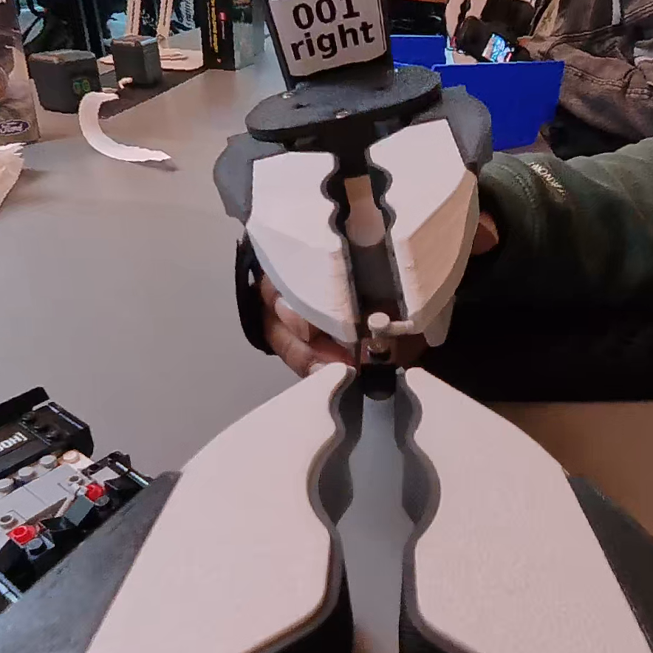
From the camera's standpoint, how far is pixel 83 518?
0.647 ft

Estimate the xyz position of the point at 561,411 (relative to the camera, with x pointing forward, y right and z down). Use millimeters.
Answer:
(297, 124, 45)

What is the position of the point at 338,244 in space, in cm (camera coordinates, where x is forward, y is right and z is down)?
(15.1, 0.4, -1.9)

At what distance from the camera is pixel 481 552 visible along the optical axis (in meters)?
0.07

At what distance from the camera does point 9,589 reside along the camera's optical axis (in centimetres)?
17.4

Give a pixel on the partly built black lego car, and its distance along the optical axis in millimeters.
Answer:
(4, 493), 212 millimeters

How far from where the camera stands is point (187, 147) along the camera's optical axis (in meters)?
0.69

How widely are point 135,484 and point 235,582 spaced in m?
0.15

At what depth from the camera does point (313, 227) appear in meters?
0.16

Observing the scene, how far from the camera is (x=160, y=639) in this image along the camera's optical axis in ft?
0.21

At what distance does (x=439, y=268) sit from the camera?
14.7 centimetres

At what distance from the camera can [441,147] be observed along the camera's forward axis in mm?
188
